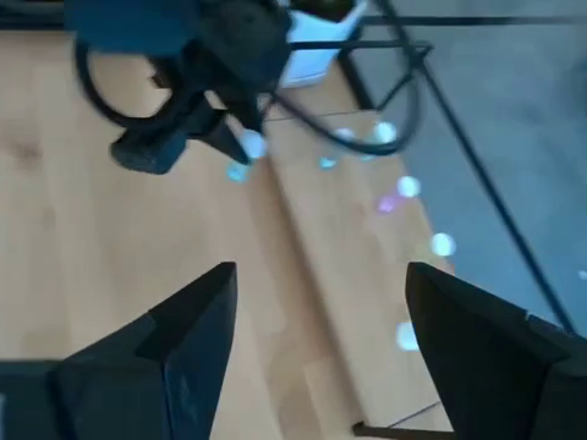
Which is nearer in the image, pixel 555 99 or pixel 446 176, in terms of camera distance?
pixel 446 176

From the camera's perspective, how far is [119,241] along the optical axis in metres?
0.460

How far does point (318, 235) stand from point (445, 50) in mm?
2232

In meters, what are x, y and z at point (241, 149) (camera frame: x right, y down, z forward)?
(-0.046, -0.061, 0.344)

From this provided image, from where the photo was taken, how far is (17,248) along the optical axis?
42.0 cm

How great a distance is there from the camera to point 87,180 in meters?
0.475

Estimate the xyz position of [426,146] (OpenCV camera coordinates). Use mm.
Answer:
(636, -357, 1926)

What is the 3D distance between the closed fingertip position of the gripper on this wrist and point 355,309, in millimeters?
383

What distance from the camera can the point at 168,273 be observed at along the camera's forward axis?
1.525ft

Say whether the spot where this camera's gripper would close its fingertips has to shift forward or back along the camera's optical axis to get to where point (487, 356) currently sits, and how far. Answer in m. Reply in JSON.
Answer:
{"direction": "back", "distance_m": 0.038}

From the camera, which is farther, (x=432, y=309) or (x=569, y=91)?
(x=569, y=91)

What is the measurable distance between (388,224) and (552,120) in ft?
7.771

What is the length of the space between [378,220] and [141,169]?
0.349 metres

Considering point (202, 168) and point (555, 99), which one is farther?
point (555, 99)

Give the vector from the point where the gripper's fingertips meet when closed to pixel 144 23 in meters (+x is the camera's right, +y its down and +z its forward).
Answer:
(-0.076, -0.110, 0.073)

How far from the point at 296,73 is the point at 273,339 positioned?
394 mm

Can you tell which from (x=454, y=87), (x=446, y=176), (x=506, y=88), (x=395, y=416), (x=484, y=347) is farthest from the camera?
(x=506, y=88)

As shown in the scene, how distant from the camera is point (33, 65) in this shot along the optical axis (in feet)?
1.677

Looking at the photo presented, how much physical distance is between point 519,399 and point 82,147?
21.15 inches

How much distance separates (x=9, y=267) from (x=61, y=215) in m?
0.076

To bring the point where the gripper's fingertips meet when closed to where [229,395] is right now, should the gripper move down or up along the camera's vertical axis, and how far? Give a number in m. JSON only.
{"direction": "down", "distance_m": 0.176}

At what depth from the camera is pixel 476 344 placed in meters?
0.075

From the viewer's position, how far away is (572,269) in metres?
1.926

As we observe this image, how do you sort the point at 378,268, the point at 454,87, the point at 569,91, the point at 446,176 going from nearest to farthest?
the point at 378,268 < the point at 446,176 < the point at 454,87 < the point at 569,91

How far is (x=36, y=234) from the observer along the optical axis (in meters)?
0.433

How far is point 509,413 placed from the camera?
0.219 ft

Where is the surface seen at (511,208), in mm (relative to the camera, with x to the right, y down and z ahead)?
(1058, -57, 1956)
